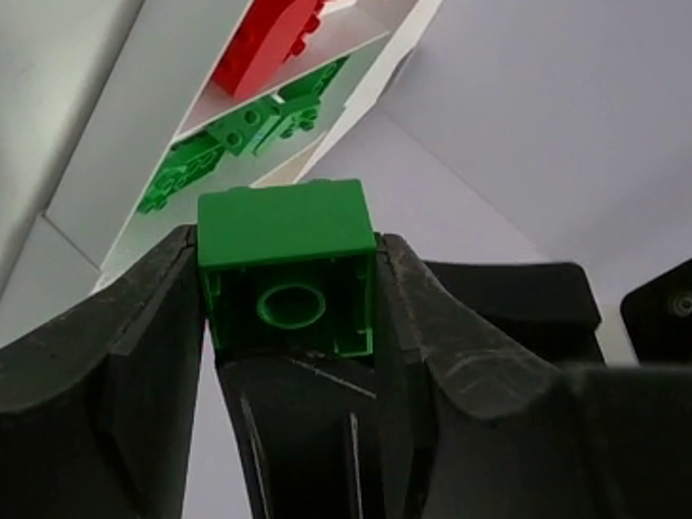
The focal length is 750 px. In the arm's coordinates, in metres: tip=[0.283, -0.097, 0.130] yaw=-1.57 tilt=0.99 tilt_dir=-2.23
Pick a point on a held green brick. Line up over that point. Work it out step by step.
Held green brick: at (286, 261)
Going straight down, the gripper lands at: (289, 247)
Error right in the picture ≈ -0.002 m
Error up in the picture ≈ 0.018 m
Picture right, in the arm's axes = (cos(yaw), sin(yaw)) = (cos(-1.57), sin(-1.57)) = (0.001, -1.000)
Picture up, in the arm's axes = (-sin(yaw), cos(yaw)) = (1.000, 0.001)
Move = error right · picture right + error up · picture up = -0.002 · (0.001, -1.000) + 0.018 · (1.000, 0.001) = (0.018, 0.002) m
Target = tip + move = (0.283, -0.097) + (0.018, 0.002) = (0.301, -0.095) m
Length of the move = √(0.018² + 0.002²) = 0.018 m
Lined up before the move (within 0.02 m)? 0.018 < 0.02, so yes
